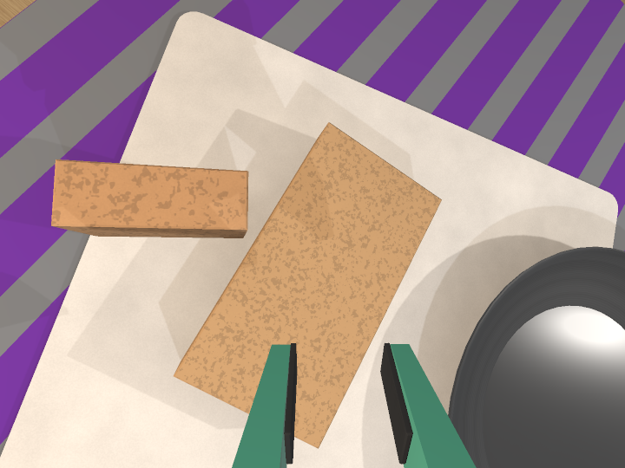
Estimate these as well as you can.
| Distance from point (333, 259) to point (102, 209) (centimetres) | 10.4 |
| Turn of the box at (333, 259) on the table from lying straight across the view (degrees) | 60 |
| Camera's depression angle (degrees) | 75 |
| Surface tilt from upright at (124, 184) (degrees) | 90 |
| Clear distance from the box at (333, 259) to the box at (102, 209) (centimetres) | 0.6 |
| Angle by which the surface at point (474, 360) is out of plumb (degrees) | 67 |
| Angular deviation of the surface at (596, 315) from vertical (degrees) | 89 |
